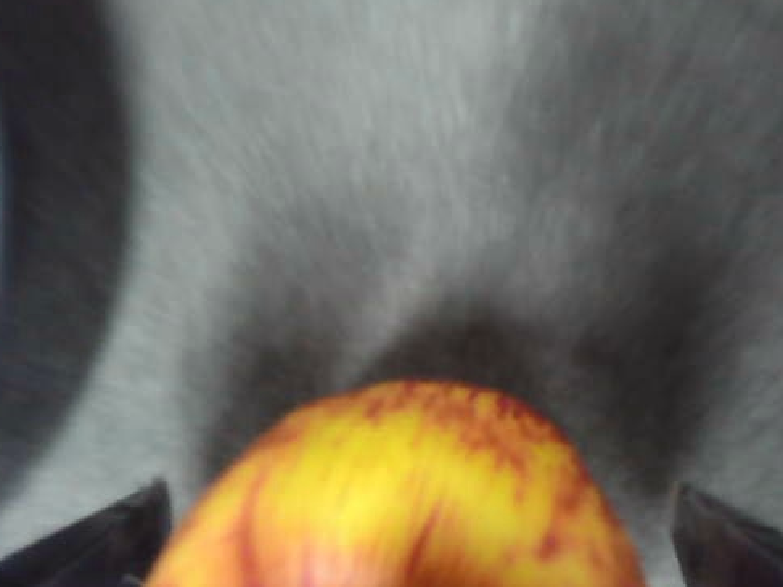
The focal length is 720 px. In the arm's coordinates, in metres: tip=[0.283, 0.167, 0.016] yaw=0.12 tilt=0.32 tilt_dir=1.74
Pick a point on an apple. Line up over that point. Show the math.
Apple: pixel (399, 576)
Going straight down, the gripper lands at: (425, 502)
Gap right in the picture ≈ -0.002 m
Gap up in the picture ≈ 0.005 m (measured parallel to the ground, though from here the point appears below the landing spot)
Picture right, in the arm's axes = (cos(yaw), sin(yaw)) = (cos(0.12), sin(0.12)) = (0.993, 0.120)
Picture up, in the arm's axes = (-sin(yaw), cos(yaw)) = (-0.120, 0.993)
Move = gap right * picture right + gap up * picture up = -0.002 * (0.993, 0.120) + 0.005 * (-0.120, 0.993) = (-0.003, 0.005) m
Goal = tip + move = (0.283, 0.167) + (-0.003, 0.005) = (0.280, 0.172) m
Length of the move = sqrt((-0.003)^2 + 0.005^2) = 0.006 m
Lined up before moving (within 0.02 m)? 0.006 < 0.02, so yes
